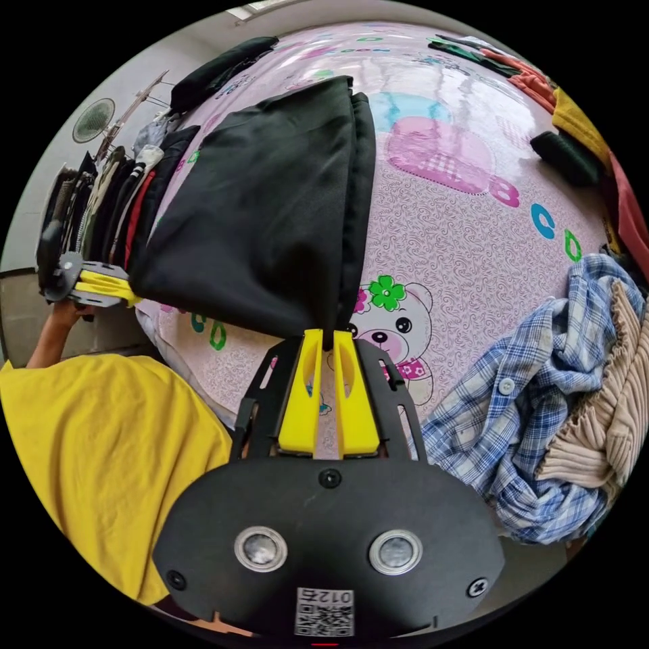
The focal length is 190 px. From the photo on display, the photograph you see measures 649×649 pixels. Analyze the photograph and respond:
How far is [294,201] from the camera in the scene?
163mm

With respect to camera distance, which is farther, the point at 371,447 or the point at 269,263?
the point at 269,263

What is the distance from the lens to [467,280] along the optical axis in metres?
0.131

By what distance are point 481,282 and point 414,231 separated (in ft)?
0.242

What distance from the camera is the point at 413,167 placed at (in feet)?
0.441

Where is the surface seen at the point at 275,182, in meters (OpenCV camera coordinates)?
(-0.056, -0.164, 0.169)

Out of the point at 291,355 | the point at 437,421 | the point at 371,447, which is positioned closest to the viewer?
the point at 371,447

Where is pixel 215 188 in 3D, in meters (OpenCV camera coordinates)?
(-0.147, -0.188, 0.184)

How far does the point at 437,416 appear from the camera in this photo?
5.28 inches

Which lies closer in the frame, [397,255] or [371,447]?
[371,447]

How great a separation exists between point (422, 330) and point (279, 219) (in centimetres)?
17.0

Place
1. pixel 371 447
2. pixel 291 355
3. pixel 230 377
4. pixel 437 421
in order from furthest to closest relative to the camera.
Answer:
pixel 230 377 → pixel 437 421 → pixel 291 355 → pixel 371 447

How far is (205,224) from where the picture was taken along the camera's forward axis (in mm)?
182

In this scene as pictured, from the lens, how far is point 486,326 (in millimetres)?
128

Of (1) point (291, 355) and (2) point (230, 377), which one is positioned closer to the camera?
(1) point (291, 355)

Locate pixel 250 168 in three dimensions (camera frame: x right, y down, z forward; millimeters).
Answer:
(-95, -202, 175)

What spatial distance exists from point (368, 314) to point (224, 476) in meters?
0.148

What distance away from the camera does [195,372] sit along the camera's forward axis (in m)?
0.233

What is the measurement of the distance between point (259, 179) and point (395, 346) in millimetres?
235

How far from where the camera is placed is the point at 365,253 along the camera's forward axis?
0.159 metres

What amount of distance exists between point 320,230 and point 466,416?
0.207 meters

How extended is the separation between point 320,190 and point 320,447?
261mm

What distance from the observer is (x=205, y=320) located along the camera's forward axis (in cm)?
22.5
